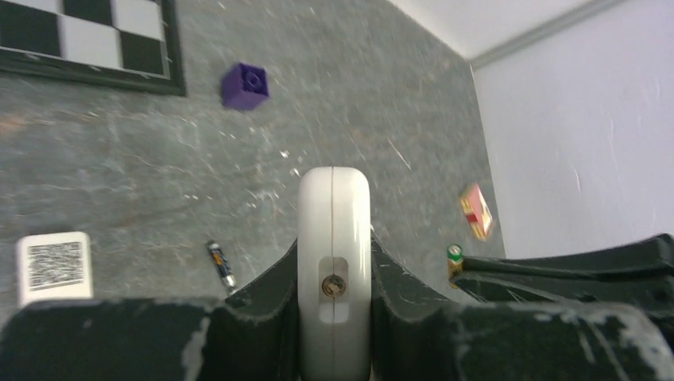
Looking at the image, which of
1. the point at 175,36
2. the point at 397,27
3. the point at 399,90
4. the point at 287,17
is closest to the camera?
the point at 175,36

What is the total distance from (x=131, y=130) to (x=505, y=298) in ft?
1.054

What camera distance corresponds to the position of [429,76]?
700 millimetres

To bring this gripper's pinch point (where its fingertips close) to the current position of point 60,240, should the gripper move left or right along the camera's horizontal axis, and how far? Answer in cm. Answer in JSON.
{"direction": "left", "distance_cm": 18.5}

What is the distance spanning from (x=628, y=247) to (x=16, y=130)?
41.2 centimetres

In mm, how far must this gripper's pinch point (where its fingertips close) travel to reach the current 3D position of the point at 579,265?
170

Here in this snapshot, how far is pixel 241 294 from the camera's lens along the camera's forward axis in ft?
0.253

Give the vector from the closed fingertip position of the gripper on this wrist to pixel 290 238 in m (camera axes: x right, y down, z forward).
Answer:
(-0.055, 0.033, 0.229)

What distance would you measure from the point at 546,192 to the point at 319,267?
0.837 meters

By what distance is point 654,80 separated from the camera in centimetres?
65.6

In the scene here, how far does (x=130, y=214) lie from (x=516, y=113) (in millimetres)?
840

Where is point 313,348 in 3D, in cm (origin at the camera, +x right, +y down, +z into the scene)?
(-0.7, 3.6, 7.9)

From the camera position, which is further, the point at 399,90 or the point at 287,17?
the point at 399,90

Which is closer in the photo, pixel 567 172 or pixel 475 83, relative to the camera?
pixel 567 172

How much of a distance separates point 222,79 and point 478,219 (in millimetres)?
533

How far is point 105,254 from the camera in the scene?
258 millimetres

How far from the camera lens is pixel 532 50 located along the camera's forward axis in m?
0.816

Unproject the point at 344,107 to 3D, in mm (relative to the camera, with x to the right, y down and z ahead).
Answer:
(3, -120, 491)

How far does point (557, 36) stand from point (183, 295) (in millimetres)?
913

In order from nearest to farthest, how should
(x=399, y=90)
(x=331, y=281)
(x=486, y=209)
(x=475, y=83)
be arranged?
(x=331, y=281) → (x=399, y=90) → (x=486, y=209) → (x=475, y=83)

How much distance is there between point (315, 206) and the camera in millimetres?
75

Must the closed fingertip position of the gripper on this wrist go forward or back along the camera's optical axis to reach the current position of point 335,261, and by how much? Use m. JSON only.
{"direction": "back", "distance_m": 0.076}

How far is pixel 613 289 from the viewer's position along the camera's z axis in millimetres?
197

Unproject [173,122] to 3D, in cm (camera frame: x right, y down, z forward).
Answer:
(-15.6, -6.4, 31.6)

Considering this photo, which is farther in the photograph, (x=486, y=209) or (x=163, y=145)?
(x=486, y=209)

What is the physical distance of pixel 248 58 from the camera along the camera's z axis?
391mm

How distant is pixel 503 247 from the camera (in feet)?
2.602
